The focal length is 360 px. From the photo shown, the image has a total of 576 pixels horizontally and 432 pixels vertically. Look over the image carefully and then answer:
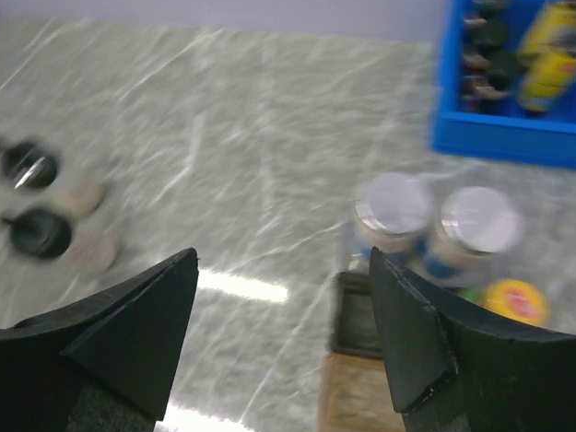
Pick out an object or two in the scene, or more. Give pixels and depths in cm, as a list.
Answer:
- wooden stand [370, 400]: 38.7 cm

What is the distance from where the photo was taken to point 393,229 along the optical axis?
29.2cm

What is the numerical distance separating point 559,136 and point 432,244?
21.1cm

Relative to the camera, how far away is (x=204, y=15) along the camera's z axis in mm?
588

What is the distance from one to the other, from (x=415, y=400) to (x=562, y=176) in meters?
0.481

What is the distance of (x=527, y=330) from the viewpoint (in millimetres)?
68

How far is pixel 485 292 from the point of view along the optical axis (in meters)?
0.250

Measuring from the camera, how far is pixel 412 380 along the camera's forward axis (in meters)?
0.092

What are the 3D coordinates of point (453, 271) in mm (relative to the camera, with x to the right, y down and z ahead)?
(158, 53, 341)

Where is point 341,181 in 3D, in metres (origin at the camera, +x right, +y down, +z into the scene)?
(0.071, -0.045, 0.479)

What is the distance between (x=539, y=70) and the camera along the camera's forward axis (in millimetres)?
402

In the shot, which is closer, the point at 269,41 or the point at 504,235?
the point at 504,235

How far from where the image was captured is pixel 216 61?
22.69 inches

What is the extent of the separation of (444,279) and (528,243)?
0.131 meters

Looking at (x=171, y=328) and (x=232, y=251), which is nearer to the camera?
(x=171, y=328)

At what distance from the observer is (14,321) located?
1.556 ft

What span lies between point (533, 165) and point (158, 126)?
0.523 meters

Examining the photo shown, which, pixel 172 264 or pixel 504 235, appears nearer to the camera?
pixel 172 264
